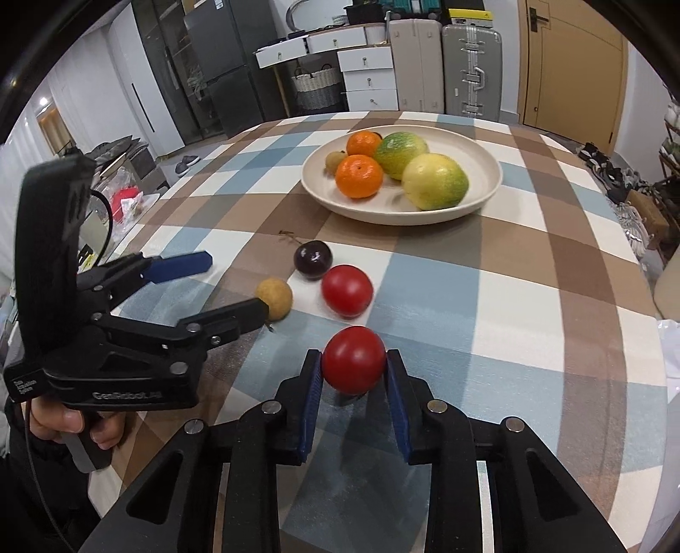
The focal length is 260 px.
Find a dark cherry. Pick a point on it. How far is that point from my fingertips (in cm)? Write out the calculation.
Where the fingertips would meet: at (354, 366), depth ≈ 12.9 cm
Dark cherry: at (313, 259), depth ≈ 20.2 cm
Forward = object depth - fingertip depth = 20.2 - 12.9 = 7.3 cm
Right of the fingertips ≈ -3.2 cm
Down from the fingertips ≈ -6.4 cm
Straight-line distance = sqrt(forward^2 + right^2 + down^2) = sqrt(7.3^2 + (-3.2)^2 + (-6.4)^2) = 10.2 cm
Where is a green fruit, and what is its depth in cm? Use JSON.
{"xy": [402, 153], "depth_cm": 23.9}
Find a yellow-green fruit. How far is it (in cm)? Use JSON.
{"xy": [435, 181], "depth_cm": 20.0}
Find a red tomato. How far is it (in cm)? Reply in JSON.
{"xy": [353, 364], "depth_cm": 11.6}
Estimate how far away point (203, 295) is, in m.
0.23
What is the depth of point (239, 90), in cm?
172.0
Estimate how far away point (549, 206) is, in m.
0.23
